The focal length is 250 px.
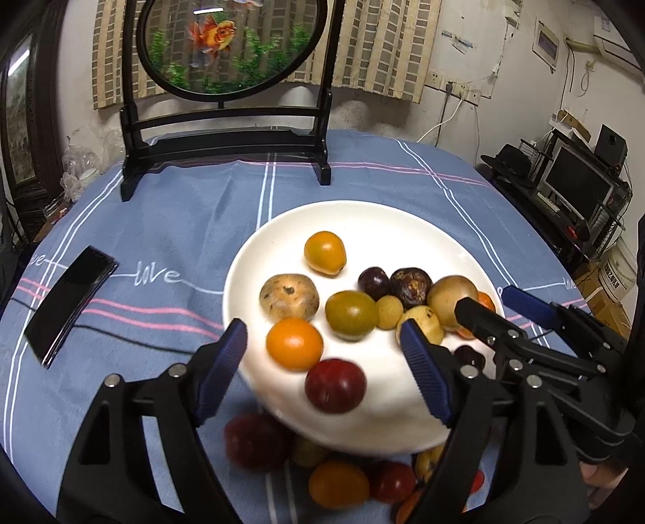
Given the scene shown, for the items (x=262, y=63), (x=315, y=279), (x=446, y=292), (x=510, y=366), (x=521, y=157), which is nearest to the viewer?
(x=510, y=366)

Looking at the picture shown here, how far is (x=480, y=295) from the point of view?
0.189 metres

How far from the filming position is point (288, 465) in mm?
115

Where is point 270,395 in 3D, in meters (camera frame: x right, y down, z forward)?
(-0.031, 0.084, 0.130)

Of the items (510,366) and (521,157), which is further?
(521,157)

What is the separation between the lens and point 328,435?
0.381ft

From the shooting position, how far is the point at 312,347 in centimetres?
15.0

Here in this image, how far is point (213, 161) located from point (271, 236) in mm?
265

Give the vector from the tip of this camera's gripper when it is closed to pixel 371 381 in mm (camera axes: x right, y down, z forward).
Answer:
(38, 60, 36)

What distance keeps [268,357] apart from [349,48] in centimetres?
99.4

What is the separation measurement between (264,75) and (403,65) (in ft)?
2.373

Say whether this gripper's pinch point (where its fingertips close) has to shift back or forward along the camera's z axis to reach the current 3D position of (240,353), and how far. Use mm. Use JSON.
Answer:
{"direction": "back", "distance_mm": 26}

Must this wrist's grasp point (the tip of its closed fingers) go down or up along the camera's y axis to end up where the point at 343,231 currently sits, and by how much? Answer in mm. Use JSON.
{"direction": "up", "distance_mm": 62}

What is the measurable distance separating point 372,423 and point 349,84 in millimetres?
1025

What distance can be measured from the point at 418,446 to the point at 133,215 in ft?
1.306

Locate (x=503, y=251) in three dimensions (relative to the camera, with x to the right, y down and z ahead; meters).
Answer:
(0.271, -0.006, 0.299)

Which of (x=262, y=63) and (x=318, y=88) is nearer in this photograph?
(x=262, y=63)

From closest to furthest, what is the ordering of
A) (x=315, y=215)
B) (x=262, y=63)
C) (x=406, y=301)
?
(x=406, y=301) → (x=315, y=215) → (x=262, y=63)

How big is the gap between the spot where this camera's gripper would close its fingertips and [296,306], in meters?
0.049

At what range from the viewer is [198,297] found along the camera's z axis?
200mm

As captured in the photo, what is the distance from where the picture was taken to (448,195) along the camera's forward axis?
1.268 ft

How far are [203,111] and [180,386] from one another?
39.6 cm

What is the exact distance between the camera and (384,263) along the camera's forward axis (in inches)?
10.05

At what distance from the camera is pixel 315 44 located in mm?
277

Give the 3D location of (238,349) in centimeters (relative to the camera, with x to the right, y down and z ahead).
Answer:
(-3.8, 4.3, 10.3)

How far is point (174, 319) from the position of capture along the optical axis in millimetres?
171
